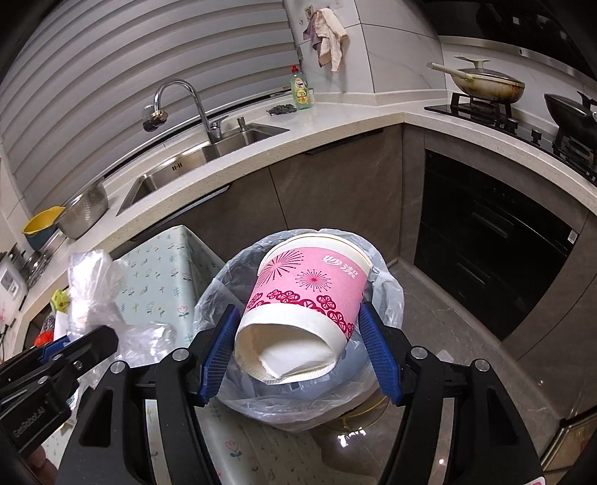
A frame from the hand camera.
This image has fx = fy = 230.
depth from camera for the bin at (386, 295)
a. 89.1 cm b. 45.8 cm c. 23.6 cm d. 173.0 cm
c
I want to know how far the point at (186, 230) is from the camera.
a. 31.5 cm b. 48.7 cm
b
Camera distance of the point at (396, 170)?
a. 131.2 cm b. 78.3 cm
b
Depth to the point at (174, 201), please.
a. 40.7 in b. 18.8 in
b
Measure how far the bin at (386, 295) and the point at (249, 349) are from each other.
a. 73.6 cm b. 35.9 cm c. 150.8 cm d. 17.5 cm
d
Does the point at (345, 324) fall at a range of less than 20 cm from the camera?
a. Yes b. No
a
